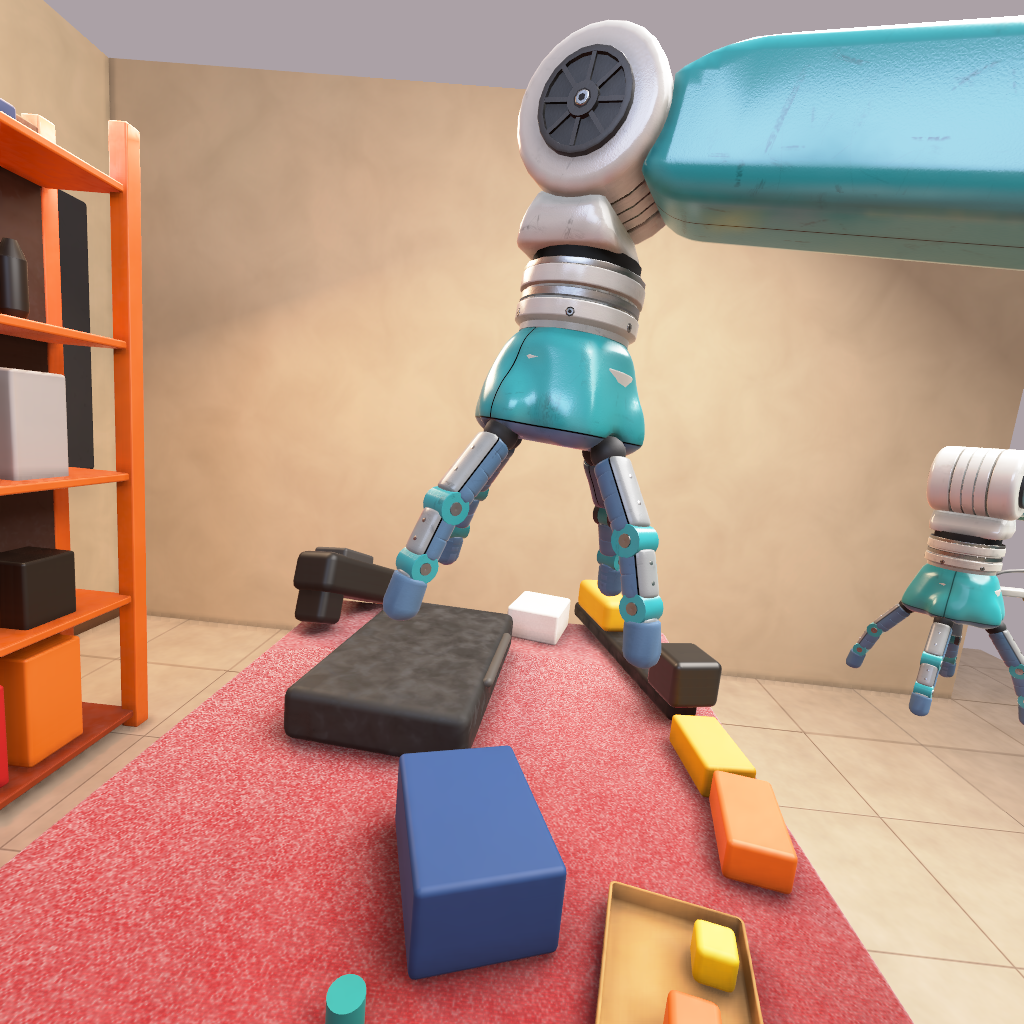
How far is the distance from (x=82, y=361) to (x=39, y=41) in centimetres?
147.6

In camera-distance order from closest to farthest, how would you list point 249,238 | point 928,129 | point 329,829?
point 928,129 < point 329,829 < point 249,238

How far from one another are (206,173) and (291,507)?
6.353 feet

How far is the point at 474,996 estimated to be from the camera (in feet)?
1.802

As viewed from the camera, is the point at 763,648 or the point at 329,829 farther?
the point at 763,648

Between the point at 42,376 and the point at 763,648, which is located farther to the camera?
the point at 763,648

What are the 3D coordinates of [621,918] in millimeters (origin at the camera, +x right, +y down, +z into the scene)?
(135, 499, 649)

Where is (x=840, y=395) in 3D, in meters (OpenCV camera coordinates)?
(1.877, -0.666, 3.019)

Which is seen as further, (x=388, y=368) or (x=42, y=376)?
(x=388, y=368)

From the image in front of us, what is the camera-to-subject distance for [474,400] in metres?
3.108

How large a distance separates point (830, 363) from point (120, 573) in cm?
366.0

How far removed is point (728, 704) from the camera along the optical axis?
2.921 meters

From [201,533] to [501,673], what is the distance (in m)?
2.791

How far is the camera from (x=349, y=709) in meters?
0.914

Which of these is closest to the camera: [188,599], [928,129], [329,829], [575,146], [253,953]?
[928,129]

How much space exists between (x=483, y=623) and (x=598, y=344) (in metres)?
1.153

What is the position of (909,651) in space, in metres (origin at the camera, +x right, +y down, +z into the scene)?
(2.427, 0.852, 3.226)

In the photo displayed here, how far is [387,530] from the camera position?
10.650 ft

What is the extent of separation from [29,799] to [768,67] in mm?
2617

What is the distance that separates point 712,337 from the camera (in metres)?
3.001

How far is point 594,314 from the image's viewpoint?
0.230 m

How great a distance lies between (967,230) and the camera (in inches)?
7.17

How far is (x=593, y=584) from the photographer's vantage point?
162.1cm
